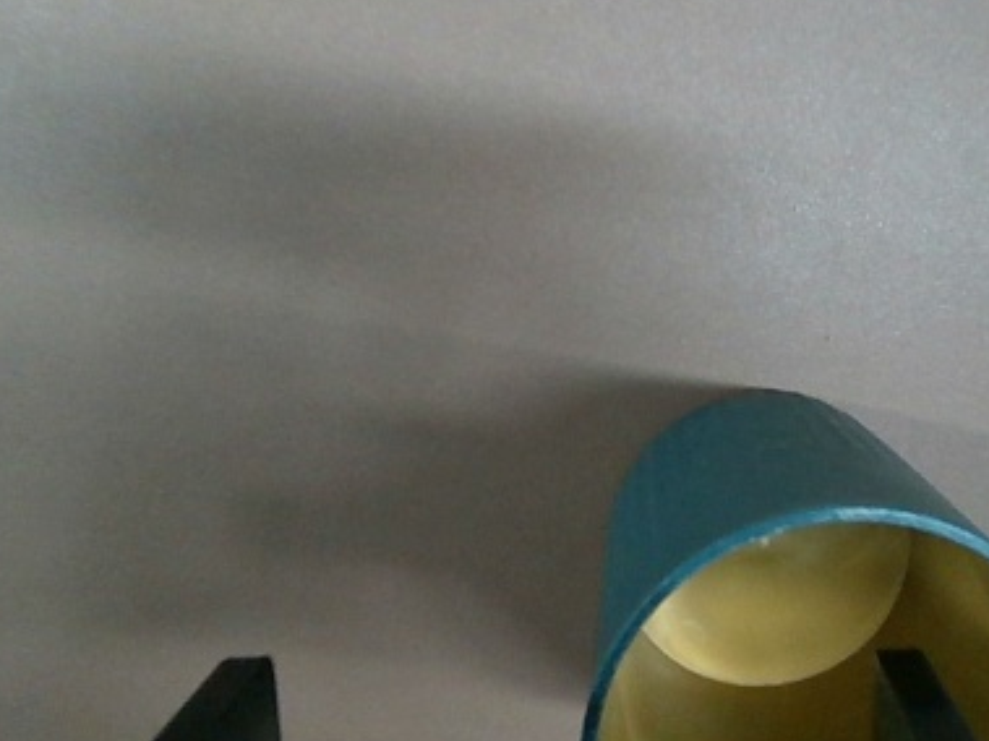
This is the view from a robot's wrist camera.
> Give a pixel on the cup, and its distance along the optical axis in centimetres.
x=760, y=507, 16 centimetres
